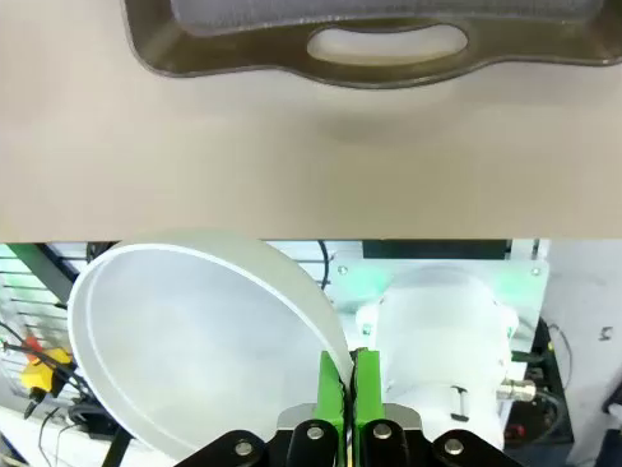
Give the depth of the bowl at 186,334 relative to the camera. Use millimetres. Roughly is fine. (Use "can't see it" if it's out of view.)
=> 179
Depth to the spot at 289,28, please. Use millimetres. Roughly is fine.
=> 246
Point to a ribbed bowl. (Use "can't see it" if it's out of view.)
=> can't see it
